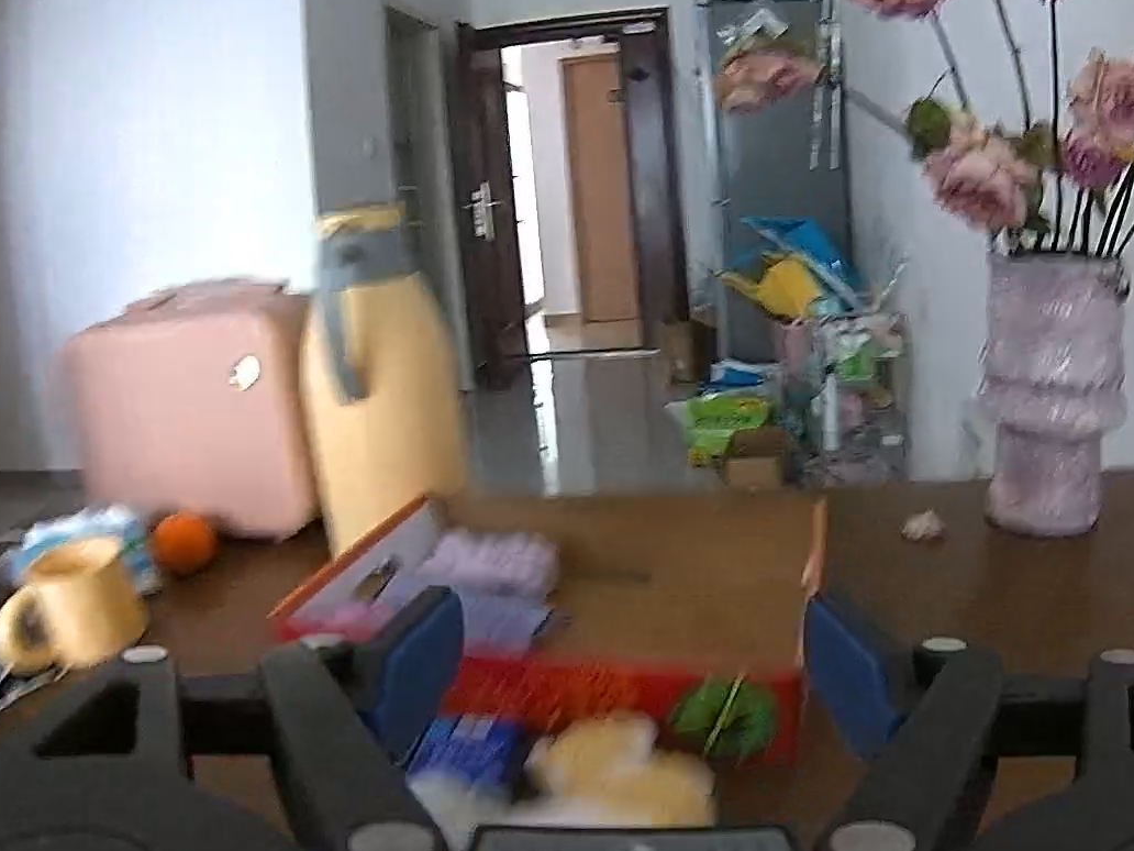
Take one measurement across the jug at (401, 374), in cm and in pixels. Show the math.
Actual span ≈ 13.7 cm
Edge pixels: (303, 385), (456, 369)
Span in the image = sqrt((456 - 303)^2 + (385 - 369)^2) = 154 px
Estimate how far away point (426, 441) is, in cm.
68.6
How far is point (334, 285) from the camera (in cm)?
60.3
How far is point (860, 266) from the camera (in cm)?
303.0
